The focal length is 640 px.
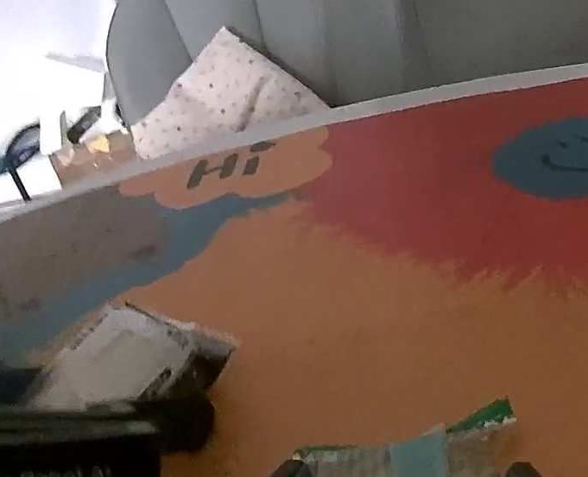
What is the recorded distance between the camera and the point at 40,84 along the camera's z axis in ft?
6.557

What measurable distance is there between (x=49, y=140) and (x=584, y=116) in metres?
1.710

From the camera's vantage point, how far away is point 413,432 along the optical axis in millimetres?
186

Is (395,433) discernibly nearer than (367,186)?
Yes

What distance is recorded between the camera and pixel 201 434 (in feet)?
0.654

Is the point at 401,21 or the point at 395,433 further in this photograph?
the point at 401,21

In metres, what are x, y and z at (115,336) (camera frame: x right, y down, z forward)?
(-0.067, 0.035, 0.232)

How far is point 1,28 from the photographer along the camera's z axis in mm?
1910

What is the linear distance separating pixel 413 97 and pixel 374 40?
1.615 ft

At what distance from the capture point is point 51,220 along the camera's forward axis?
1.477 feet

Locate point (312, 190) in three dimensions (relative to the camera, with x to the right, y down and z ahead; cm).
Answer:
(0.9, -2.6, 34.9)

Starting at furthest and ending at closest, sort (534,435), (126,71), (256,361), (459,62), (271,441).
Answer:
(459,62), (126,71), (256,361), (271,441), (534,435)

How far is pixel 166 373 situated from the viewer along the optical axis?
0.215 meters

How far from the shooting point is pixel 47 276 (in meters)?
0.371

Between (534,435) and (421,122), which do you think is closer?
(534,435)

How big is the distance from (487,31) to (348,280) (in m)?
1.692

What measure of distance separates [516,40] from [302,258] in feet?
5.566

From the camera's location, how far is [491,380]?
0.194m

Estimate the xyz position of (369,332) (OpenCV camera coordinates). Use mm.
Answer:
(28, 34, 233)

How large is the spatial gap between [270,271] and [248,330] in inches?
1.60

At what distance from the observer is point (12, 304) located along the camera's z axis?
1.164ft

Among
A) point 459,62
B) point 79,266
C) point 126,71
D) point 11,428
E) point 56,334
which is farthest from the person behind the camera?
point 459,62

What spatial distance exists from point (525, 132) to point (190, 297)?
19.7 cm
